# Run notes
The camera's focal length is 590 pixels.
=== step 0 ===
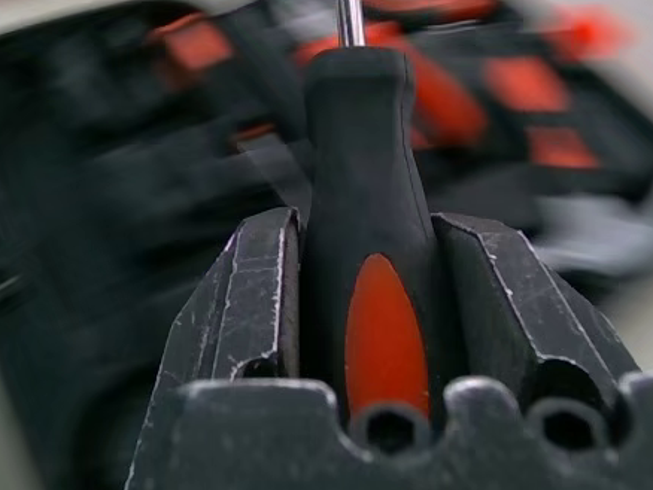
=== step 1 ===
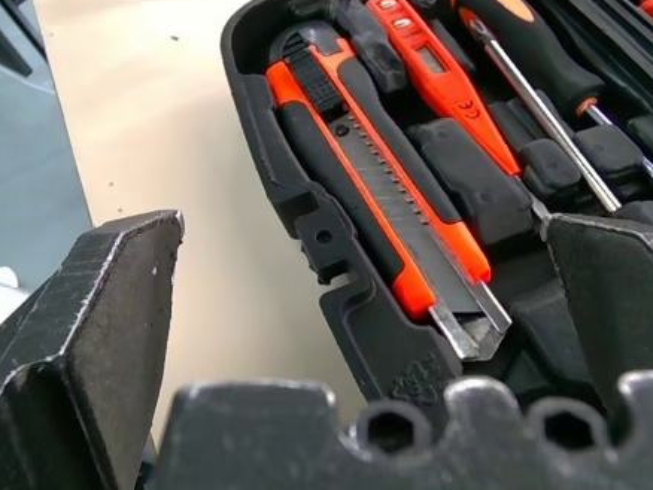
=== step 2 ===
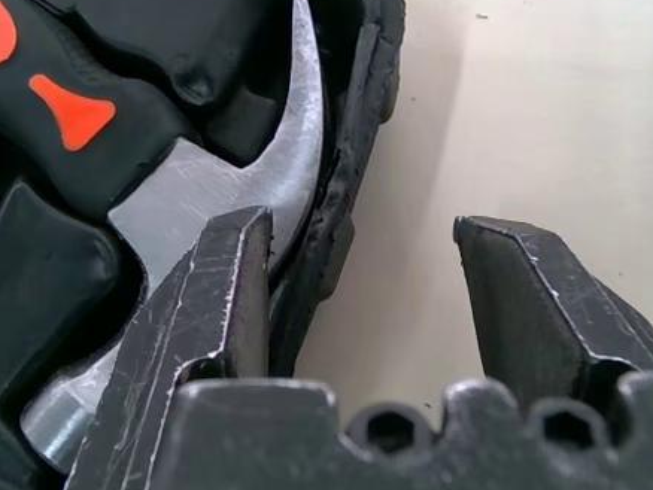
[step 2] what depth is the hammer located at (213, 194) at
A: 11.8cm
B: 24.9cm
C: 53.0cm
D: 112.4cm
A: 11.8cm
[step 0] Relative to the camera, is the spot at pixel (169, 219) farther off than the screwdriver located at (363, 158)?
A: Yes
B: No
A: Yes
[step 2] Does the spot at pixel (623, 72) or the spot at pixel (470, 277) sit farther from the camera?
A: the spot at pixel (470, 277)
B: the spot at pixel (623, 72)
B: the spot at pixel (623, 72)
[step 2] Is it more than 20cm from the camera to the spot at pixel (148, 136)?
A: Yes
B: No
B: No
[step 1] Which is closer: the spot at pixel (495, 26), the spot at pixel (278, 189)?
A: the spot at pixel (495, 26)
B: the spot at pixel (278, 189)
B: the spot at pixel (278, 189)
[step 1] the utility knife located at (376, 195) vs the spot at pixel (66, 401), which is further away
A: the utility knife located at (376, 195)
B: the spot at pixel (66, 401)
A: the utility knife located at (376, 195)
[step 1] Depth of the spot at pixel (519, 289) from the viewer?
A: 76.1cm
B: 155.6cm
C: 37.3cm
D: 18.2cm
D: 18.2cm
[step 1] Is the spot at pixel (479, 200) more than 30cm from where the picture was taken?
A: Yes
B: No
B: No
